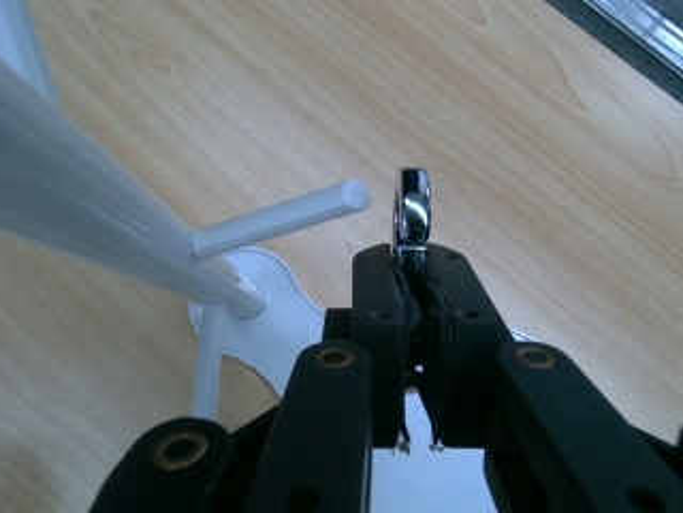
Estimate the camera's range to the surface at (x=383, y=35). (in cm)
29.4
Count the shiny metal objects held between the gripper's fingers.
one
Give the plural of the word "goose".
geese
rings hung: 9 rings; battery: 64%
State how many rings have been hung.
9 rings
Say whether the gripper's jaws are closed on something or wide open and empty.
closed on something
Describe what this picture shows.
A black gripper holds a shiny metal object near a white stand with pegs, above a light wood-grain surface.
